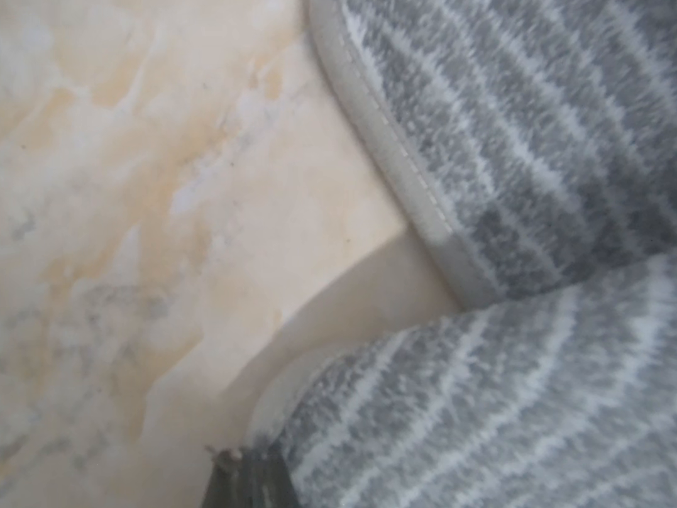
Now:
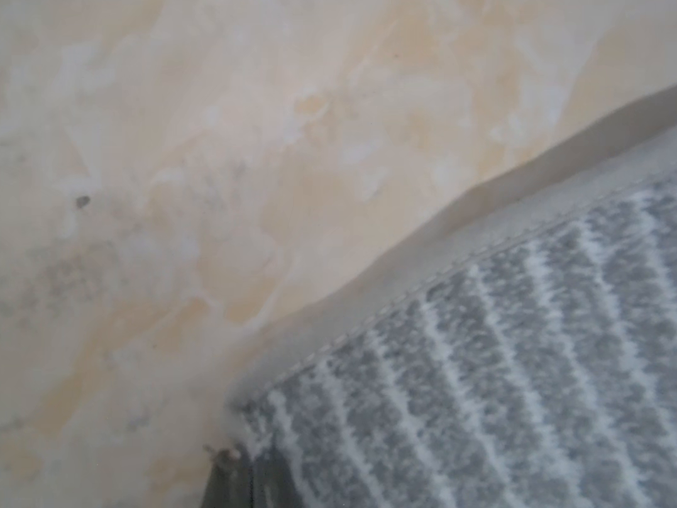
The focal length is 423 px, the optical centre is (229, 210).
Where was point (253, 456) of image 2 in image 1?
on the gripper
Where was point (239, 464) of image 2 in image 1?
on the gripper
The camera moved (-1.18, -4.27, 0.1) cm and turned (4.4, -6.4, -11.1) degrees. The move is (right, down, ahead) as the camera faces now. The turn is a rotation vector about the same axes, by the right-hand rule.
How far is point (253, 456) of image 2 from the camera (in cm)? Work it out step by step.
Same point in image 1: it moves with the camera, so can't triangulate
Estimated depth: about 8.8 cm
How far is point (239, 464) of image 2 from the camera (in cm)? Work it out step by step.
Same point in image 1: it moves with the camera, so can't triangulate
Estimated depth: about 8.4 cm
